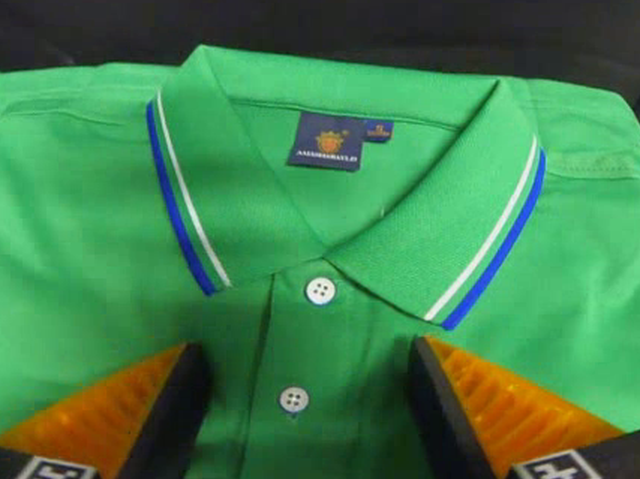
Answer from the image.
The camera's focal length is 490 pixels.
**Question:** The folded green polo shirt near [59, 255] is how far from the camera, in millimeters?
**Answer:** 167 mm

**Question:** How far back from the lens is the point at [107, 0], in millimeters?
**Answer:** 555 mm

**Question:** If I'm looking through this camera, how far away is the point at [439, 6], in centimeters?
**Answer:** 59.9 cm

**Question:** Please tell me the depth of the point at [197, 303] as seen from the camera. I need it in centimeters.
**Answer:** 15.8 cm

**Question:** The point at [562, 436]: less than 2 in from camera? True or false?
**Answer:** false

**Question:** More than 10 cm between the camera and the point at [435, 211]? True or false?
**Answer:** true

